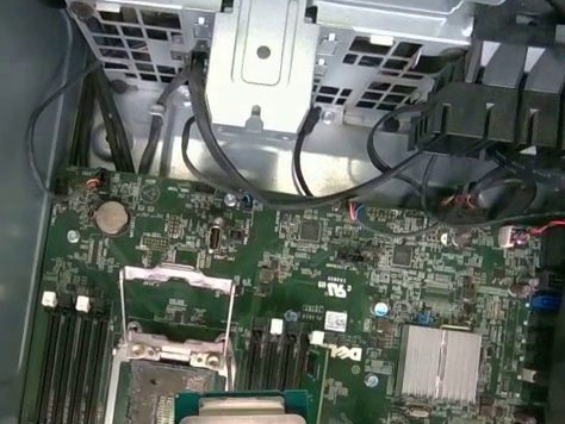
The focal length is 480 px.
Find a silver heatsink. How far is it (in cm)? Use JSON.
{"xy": [440, 359], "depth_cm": 27.8}
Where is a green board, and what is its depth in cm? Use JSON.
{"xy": [310, 269], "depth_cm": 29.2}
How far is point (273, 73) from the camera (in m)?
0.215
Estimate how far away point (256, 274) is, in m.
0.293
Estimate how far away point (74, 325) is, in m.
0.290
